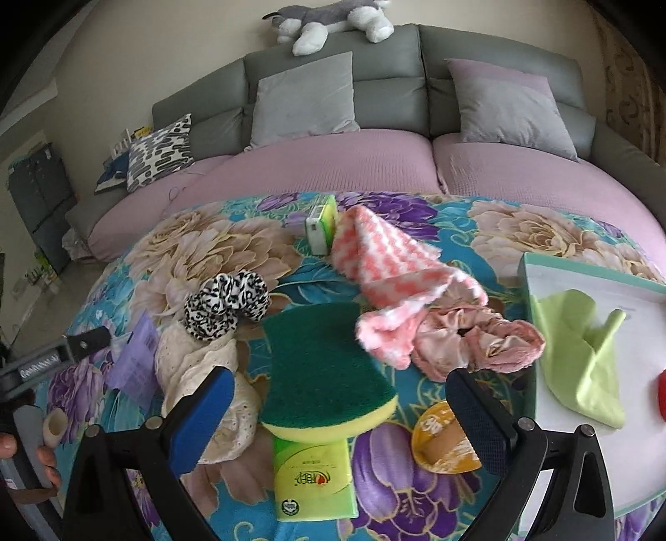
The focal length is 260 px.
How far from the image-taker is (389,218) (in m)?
0.32

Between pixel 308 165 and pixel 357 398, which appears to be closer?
pixel 357 398

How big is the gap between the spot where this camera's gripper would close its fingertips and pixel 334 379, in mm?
16

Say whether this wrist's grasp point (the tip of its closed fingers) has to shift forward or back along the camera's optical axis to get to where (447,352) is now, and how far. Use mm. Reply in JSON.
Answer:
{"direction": "forward", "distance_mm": 29}

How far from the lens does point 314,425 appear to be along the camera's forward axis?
0.393 ft

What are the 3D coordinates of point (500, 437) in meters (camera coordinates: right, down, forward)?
(0.050, 0.044, 0.058)

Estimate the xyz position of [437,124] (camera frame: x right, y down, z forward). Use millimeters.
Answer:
(360, -612, 726)

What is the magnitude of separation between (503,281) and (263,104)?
96.1 centimetres

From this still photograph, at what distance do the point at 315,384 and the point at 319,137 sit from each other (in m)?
0.75

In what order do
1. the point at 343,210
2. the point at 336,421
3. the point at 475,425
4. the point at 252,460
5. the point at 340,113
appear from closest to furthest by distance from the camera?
the point at 475,425 < the point at 336,421 < the point at 252,460 < the point at 343,210 < the point at 340,113

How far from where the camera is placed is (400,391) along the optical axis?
170mm

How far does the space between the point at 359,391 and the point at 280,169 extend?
0.55m

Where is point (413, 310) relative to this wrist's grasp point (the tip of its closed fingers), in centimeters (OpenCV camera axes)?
(4.6, -2.6, 2.7)

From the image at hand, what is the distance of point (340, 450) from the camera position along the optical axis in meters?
0.13

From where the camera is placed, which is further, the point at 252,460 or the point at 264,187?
the point at 264,187

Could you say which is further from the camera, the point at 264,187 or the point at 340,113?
the point at 340,113

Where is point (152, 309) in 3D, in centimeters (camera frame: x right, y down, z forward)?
(-24.2, 2.0, 27.0)

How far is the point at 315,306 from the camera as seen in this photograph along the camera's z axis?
0.19 meters

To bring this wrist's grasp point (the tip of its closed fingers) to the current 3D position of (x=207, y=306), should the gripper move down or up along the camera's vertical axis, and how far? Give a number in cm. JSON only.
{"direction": "up", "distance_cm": 2.6}

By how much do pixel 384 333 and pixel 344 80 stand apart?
0.92 m

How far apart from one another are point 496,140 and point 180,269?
0.81m

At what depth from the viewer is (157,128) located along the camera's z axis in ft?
3.42

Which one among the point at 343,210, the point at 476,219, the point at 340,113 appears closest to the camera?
the point at 476,219

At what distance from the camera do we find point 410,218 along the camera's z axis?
0.31 m

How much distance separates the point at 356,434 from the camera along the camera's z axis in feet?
0.44

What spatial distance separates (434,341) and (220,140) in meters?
1.24

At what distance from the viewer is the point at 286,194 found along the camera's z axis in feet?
1.41
